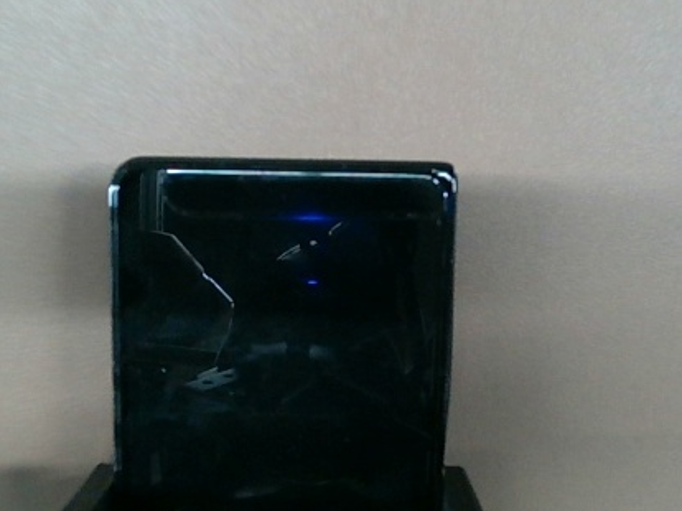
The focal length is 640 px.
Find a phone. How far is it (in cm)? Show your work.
Position in the image: (284, 287)
Endpoints: (118, 394), (447, 399)
Apparent size = sqrt((447 - 118)**2 + (399 - 394)**2) = 329 px
Actual size ~ 6.7 cm
Depth = focal length * actual size / apparent size = 640 * 6.7 / 329 = 13.0 cm
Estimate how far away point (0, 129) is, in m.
0.138
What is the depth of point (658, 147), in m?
0.163
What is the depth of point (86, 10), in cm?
13.6
